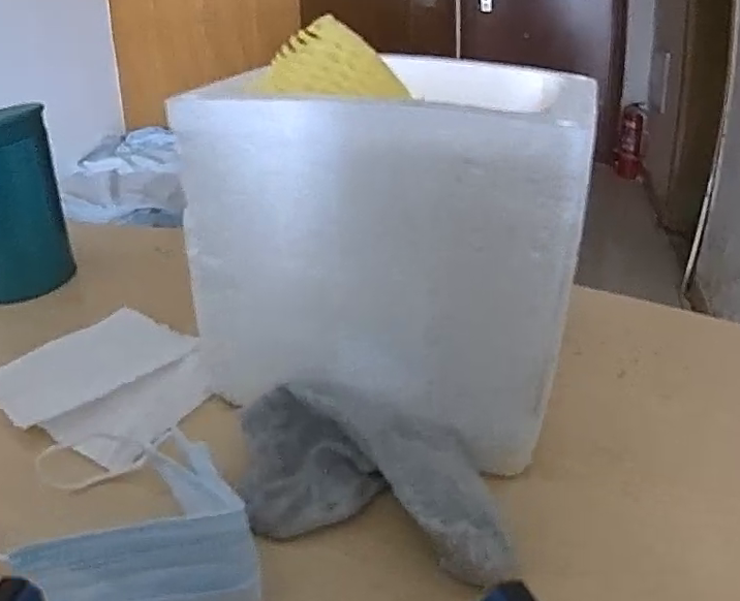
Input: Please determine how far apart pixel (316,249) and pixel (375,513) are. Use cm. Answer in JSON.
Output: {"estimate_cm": 11.6}
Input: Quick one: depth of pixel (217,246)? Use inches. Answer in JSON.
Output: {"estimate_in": 11.0}
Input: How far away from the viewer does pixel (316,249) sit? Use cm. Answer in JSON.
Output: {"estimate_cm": 26.3}
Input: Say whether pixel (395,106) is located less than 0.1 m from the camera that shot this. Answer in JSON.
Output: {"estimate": false}
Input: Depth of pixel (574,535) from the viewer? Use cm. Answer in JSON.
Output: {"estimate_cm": 25.5}
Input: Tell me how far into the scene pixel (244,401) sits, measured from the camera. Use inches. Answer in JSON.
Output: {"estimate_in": 12.6}
